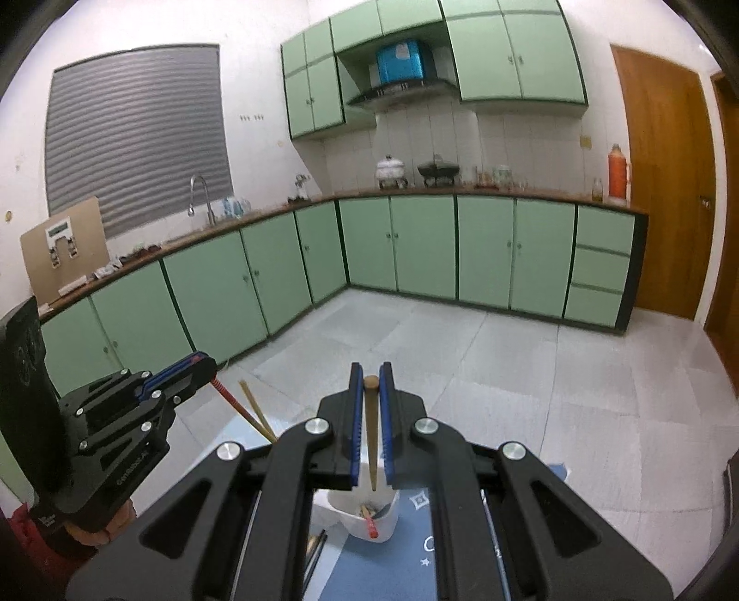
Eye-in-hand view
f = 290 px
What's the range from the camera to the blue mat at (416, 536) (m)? 0.278 metres
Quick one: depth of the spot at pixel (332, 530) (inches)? 11.8 inches
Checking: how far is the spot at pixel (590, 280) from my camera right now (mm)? 1259 millimetres
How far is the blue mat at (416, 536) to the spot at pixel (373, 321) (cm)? 158.6 centimetres
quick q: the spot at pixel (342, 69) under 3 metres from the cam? Yes
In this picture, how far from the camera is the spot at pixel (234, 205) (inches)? 73.9 inches
